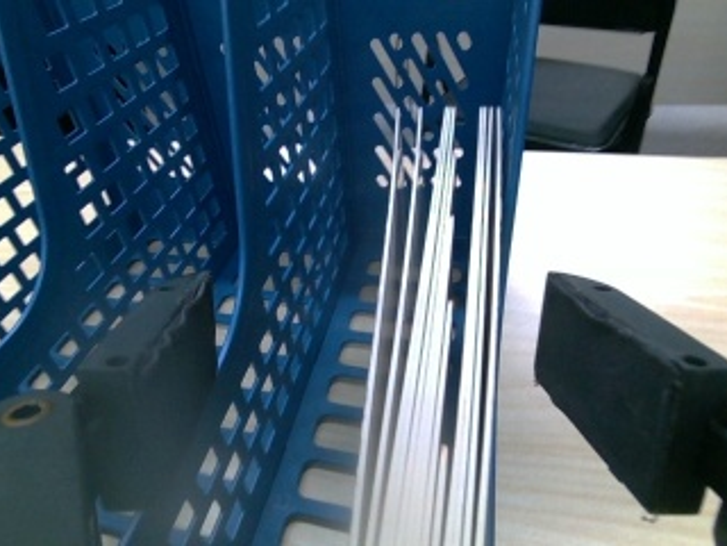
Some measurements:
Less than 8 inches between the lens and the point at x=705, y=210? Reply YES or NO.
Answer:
NO
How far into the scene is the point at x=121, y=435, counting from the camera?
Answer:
roughly 2.7 inches
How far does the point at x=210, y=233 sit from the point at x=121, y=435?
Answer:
roughly 9.5 inches
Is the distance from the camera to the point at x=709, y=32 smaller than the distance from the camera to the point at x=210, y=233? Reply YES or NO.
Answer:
NO
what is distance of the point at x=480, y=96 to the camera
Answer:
roughly 9.4 inches
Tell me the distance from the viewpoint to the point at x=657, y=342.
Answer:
roughly 2.9 inches
